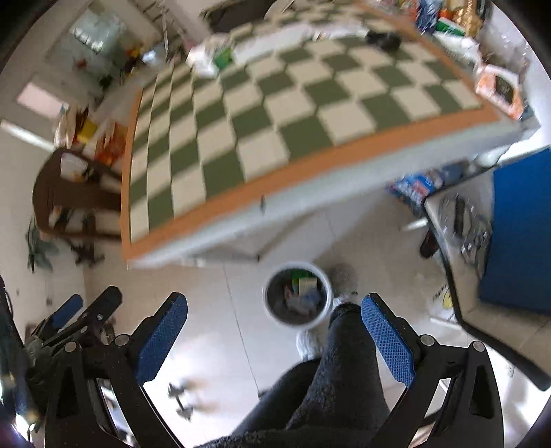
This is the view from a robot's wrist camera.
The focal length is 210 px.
the packet at (x=215, y=54) depth (inches): 14.3
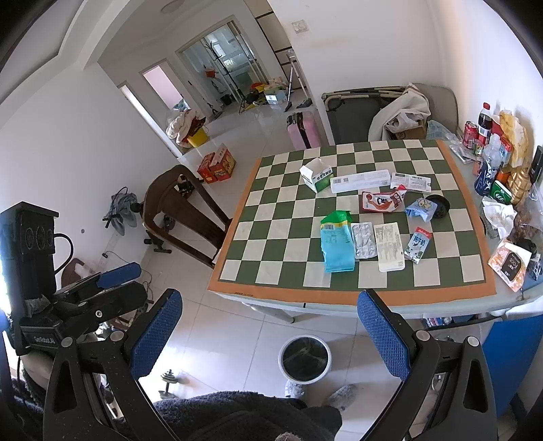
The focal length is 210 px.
the checkered tablecloth at (x=272, y=237) depth (inches): 27.5
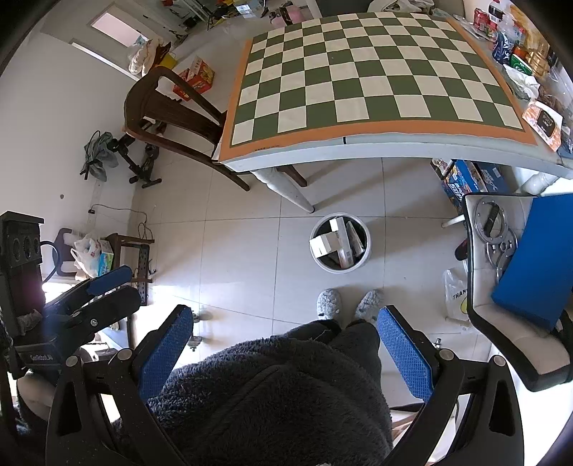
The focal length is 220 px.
the checkered table at (x=358, y=72) depth (inches): 17.1
